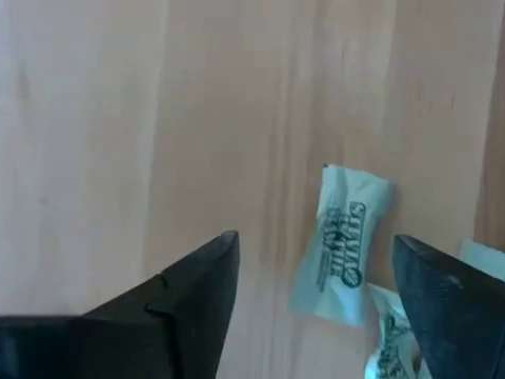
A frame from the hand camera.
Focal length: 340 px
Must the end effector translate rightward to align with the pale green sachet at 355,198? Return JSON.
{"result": true}
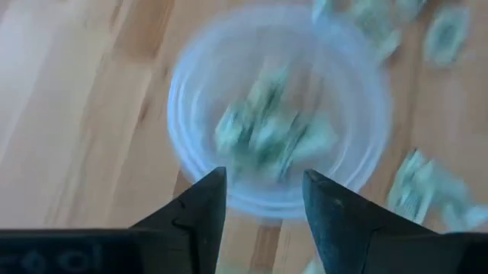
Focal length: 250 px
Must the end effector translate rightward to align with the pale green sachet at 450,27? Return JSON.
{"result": true}
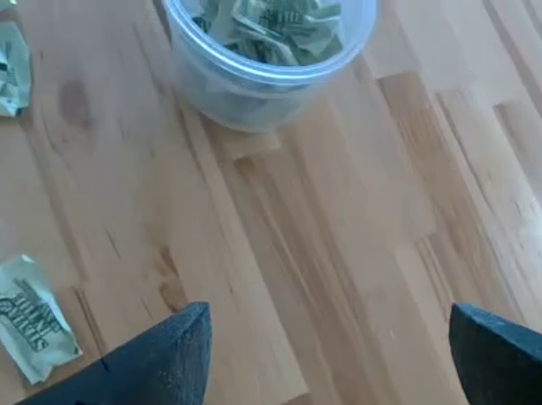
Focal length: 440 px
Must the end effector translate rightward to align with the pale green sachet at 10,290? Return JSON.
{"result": false}
